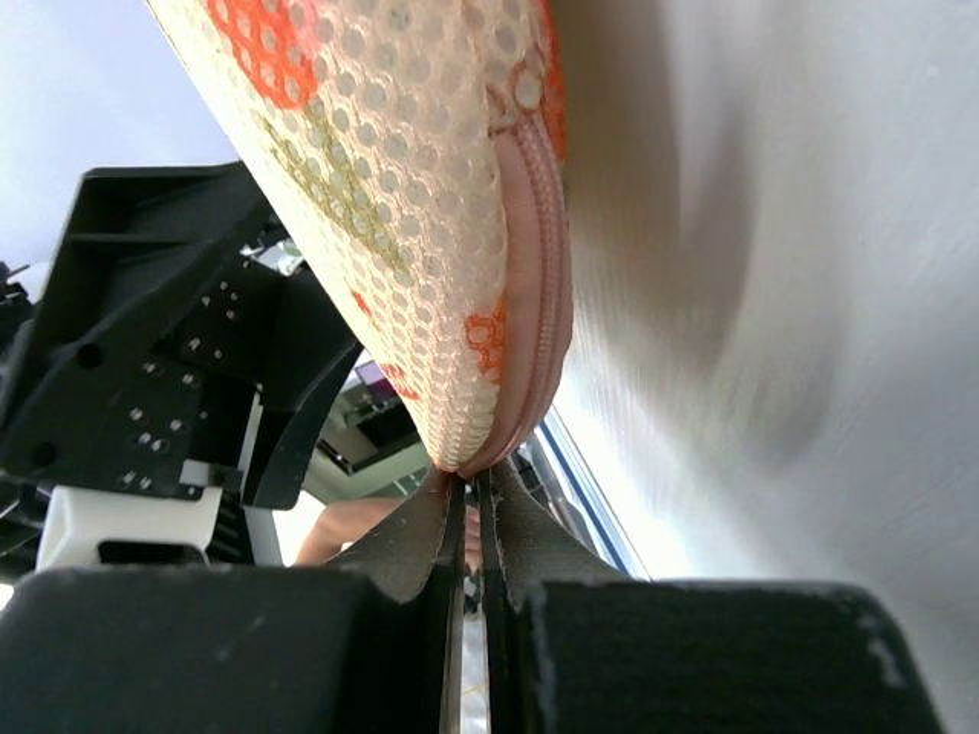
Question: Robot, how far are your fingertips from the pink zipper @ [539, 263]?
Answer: 73 millimetres.

